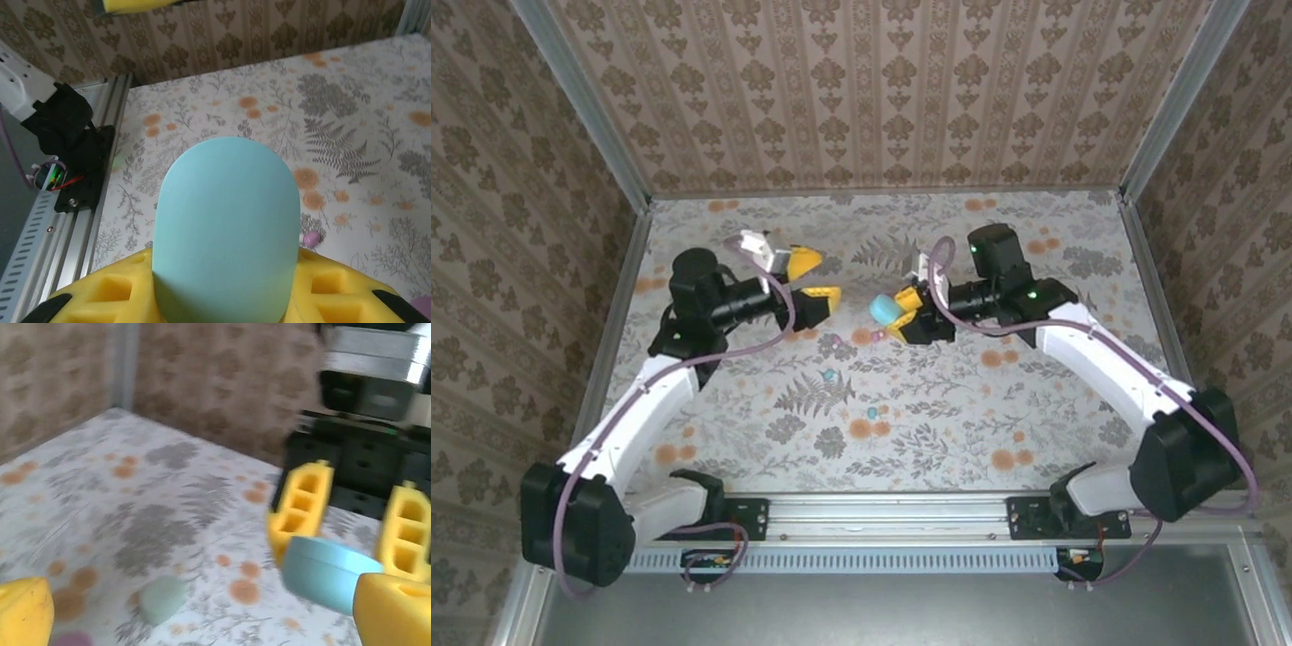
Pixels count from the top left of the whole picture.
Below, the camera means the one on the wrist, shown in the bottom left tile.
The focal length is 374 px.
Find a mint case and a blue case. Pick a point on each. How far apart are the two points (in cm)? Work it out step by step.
Mint case: at (161, 598), depth ≈ 43.5 cm
Blue case: at (328, 573), depth ≈ 14.6 cm
Difference in the image plane ≈ 15.1 cm
Depth difference = 43.5 − 14.6 = 28.9 cm
Total distance = √(difference in the image plane² + depth difference²) = √(15.1² + 28.9²) = 32.6 cm
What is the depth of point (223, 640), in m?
0.42
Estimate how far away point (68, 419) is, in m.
0.81
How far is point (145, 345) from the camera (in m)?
0.86
